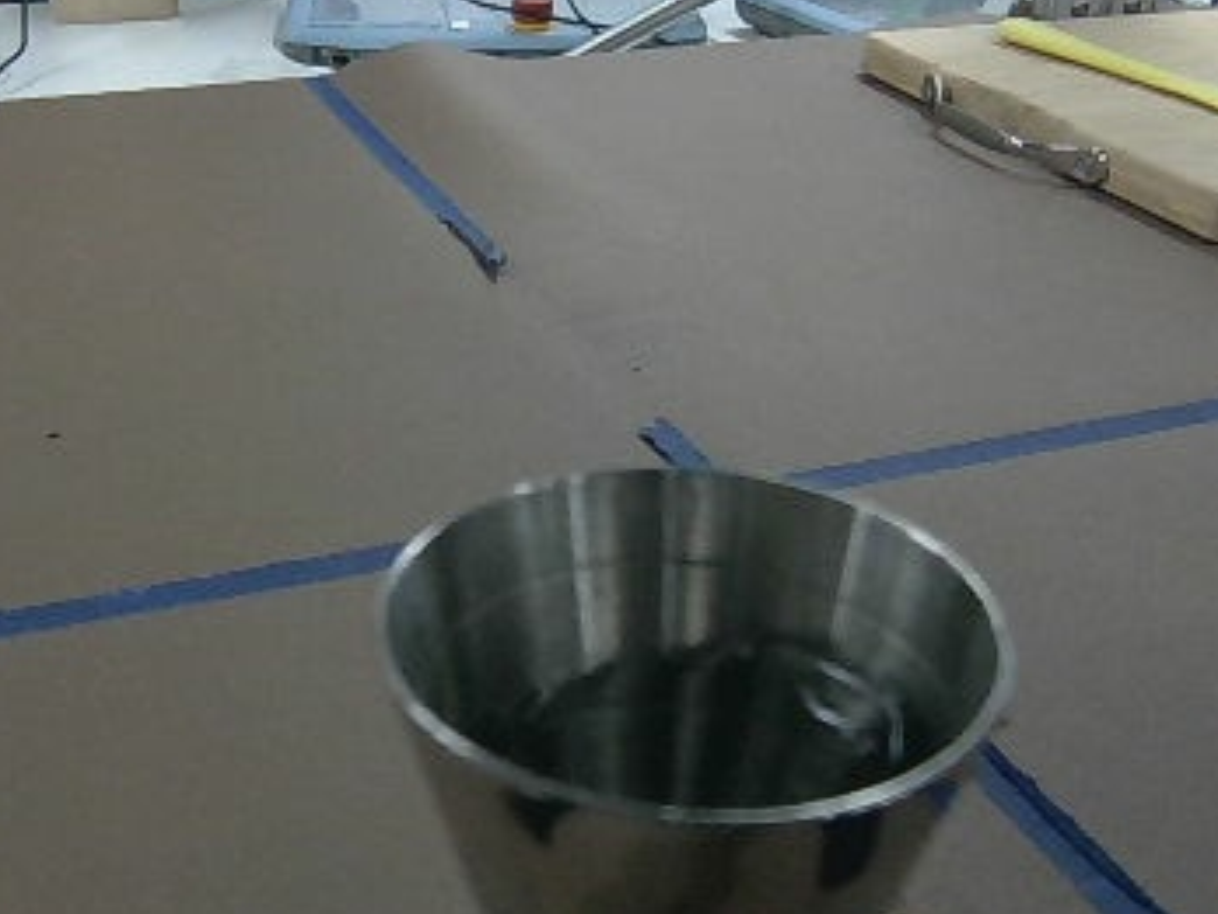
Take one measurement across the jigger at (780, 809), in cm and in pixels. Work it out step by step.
Actual span ≈ 4.0 cm
Edge pixels: (481, 908), (979, 744)
Apparent span = √((979 - 481)² + (908 - 744)²) = 524 px
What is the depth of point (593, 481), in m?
0.146
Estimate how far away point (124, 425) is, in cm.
41.4
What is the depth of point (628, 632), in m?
0.148
